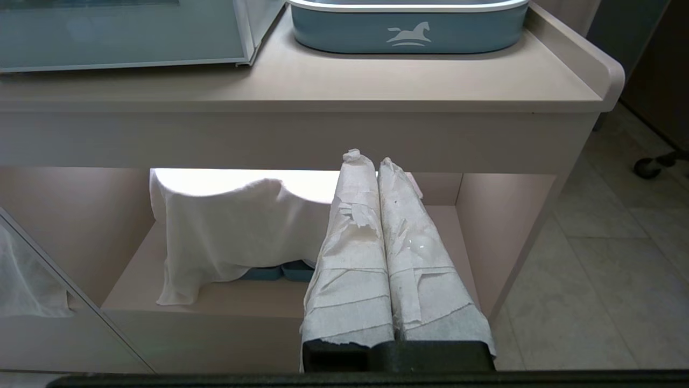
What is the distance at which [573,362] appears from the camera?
3.341 ft

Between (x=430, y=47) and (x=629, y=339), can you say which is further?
(x=629, y=339)

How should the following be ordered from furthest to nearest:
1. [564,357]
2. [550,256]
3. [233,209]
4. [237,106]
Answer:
1. [550,256]
2. [564,357]
3. [233,209]
4. [237,106]

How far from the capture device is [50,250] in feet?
2.095

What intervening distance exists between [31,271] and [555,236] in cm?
161.6

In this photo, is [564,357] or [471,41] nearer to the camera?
[471,41]

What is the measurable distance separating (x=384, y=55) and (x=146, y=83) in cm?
30.1

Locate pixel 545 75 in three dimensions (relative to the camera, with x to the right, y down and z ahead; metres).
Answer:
(0.235, -0.140, 0.406)

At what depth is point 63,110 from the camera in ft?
1.324

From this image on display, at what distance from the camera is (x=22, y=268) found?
732mm

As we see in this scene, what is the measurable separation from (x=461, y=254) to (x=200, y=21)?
0.711 meters

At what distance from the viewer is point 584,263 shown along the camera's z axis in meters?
1.271

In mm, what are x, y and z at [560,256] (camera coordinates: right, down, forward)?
(806, 229, 1293)

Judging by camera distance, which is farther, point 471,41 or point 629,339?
point 629,339

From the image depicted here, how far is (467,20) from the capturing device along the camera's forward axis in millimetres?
432

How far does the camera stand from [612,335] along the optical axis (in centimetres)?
109.6

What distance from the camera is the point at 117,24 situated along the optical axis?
0.390 m

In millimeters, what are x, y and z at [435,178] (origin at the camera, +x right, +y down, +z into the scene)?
(235, -44, 913)

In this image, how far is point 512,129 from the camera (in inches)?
15.55

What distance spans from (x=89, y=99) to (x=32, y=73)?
4.91 inches

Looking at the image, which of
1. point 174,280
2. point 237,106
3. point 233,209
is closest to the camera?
point 237,106

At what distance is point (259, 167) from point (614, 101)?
0.414m

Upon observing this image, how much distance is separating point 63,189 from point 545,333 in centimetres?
133.4
